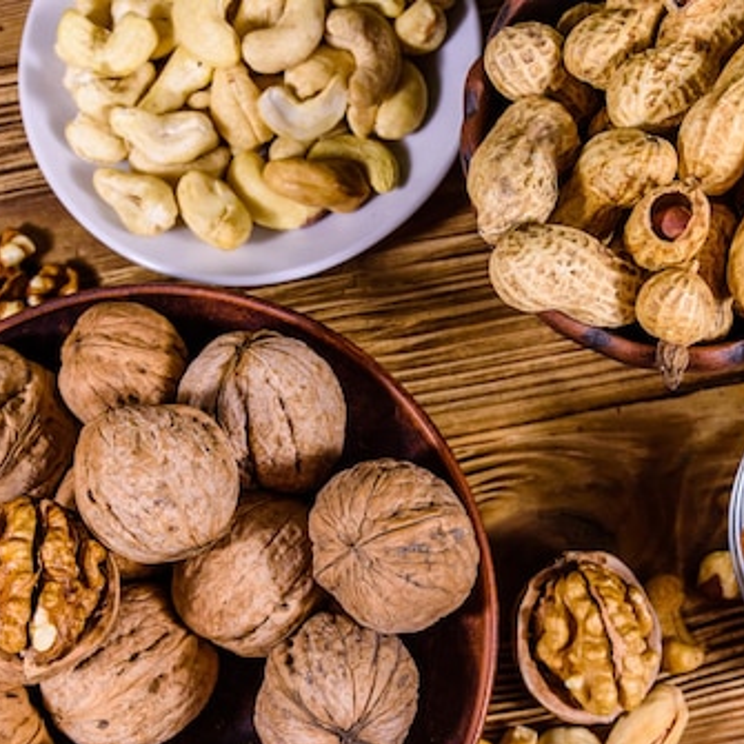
Prompt: The walnut half with kernel near <27, 589> and the cashew nut near <163, 136>: how much farther off is the second one? Measure in inches.
Response: 3.1 inches

Prompt: what is distance of the surface at <305, 531> to the camera
Measure in inches.
Response: 16.8 inches

Prompt: How far away does the surface at <669, 154> sit from the point where this was shot? Measure in inches.
Response: 17.1 inches

Prompt: Along the viewing direction, how far away is the surface at <609, 196>? Measure in inches.
Response: 17.4 inches

Prompt: the depth at the surface at <685, 463>? Measure in inches.
Response: 19.5 inches

